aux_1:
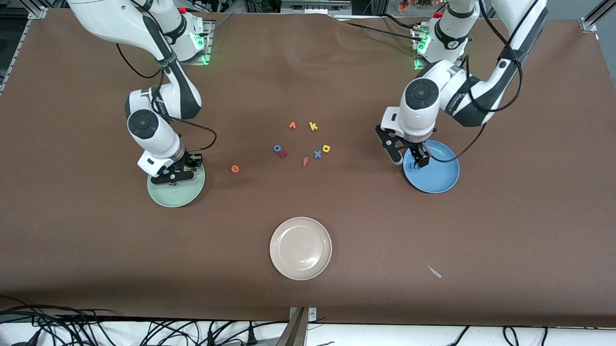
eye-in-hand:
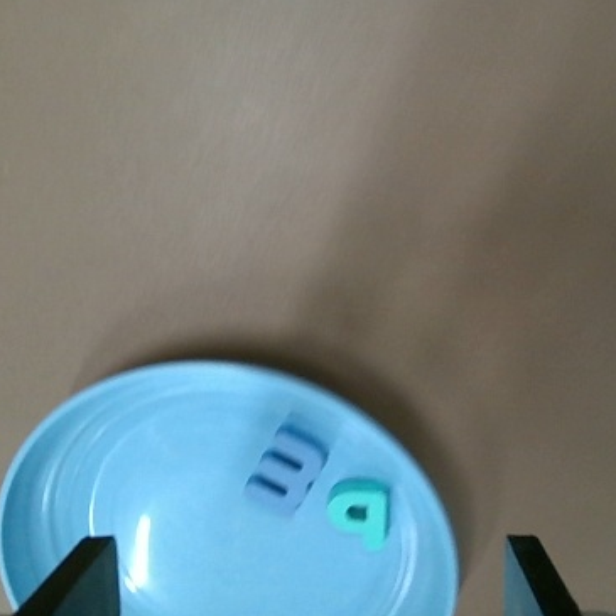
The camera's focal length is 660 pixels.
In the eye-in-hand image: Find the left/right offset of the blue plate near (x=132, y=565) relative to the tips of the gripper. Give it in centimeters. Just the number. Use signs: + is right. -9.1
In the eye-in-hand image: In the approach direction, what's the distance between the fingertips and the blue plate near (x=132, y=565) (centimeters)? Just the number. 12.6
